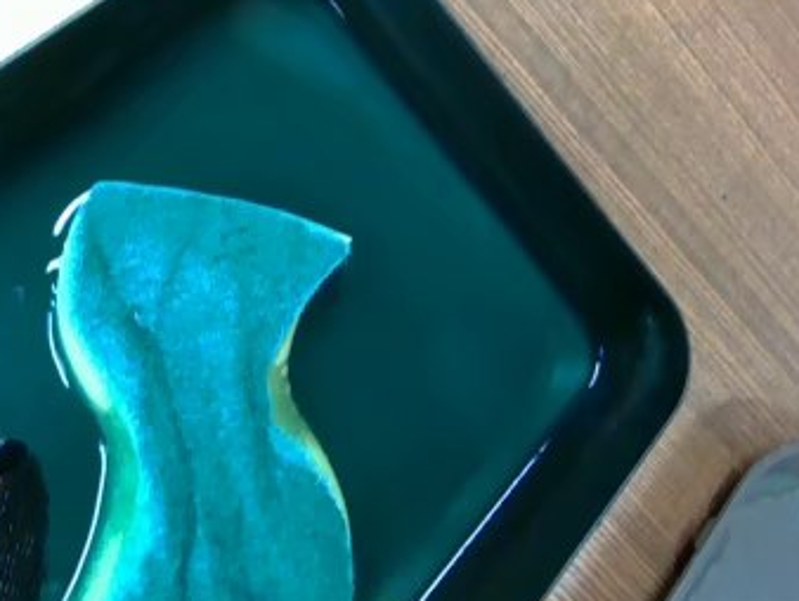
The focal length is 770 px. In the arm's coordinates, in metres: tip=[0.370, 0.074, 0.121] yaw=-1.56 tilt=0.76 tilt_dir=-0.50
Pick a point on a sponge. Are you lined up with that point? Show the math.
Sponge: pixel (195, 270)
Where the gripper would land if it went straight down: (254, 420)
Gap right in the image: about -0.016 m
Gap up in the image: about 0.034 m
Image right, in the arm's axes = (cos(yaw), sin(yaw)) = (cos(-1.56), sin(-1.56)) = (0.011, -1.000)
Image up, in the arm's axes = (-sin(yaw), cos(yaw)) = (1.000, 0.011)
Move = gap right * image right + gap up * image up = -0.016 * (0.011, -1.000) + 0.034 * (1.000, 0.011) = (0.034, 0.016) m
Target = tip + move = (0.370, 0.074) + (0.034, 0.016) = (0.404, 0.090) m
Distance to move = sqrt(0.034^2 + 0.016^2) = 0.038 m
Lined up (within 0.02 m)? 0.038 >= 0.02, so no
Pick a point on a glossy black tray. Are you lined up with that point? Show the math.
Glossy black tray: pixel (273, 79)
Where the gripper would land if it went straight down: (254, 420)
Gap right in the image: about 0.007 m
Gap up in the image: about 0.097 m
Image right, in the arm's axes = (cos(yaw), sin(yaw)) = (cos(-1.56), sin(-1.56)) = (0.011, -1.000)
Image up, in the arm's axes = (-sin(yaw), cos(yaw)) = (1.000, 0.011)
Move = gap right * image right + gap up * image up = 0.007 * (0.011, -1.000) + 0.097 * (1.000, 0.011) = (0.097, -0.006) m
Target = tip + move = (0.370, 0.074) + (0.097, -0.006) = (0.467, 0.068) m
Distance to move = sqrt(0.097^2 + (-0.006)^2) = 0.097 m
Lined up (within 0.02 m)? 0.097 >= 0.02, so no
